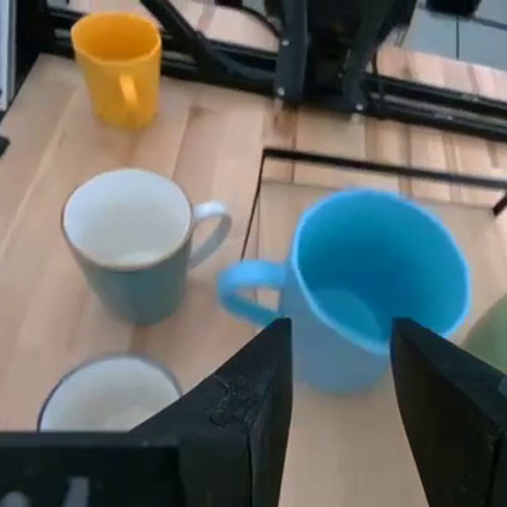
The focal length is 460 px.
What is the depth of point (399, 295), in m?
0.272
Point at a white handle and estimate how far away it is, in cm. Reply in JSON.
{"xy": [209, 210], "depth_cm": 37.9}
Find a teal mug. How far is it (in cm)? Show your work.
Location: (133, 217)
Edge pixels: (96, 291), (171, 182)
Apparent span = sqrt((171 - 96)**2 + (291 - 182)**2) = 132 px
Physical span ~ 10.3 cm
Distance = focal length * physical span / apparent span = 460 * 10.3 / 132 = 35.9 cm
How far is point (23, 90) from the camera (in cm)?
53.3
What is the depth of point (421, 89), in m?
0.669
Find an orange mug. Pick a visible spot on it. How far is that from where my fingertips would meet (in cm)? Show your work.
Where the fingertips would meet: at (349, 335), depth ~ 10.9 cm
Orange mug: at (117, 44), depth ~ 50.0 cm
Ahead = object depth - fingertip depth = 50.0 - 10.9 = 39.1 cm
Right of the fingertips ~ -21.6 cm
Down from the fingertips ~ -25.2 cm
Total distance = sqrt(ahead**2 + right**2 + down**2) = sqrt(39.1**2 + (-21.6)**2 + (-25.2)**2) = 51.3 cm
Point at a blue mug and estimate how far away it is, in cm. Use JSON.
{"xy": [373, 268], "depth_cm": 27.5}
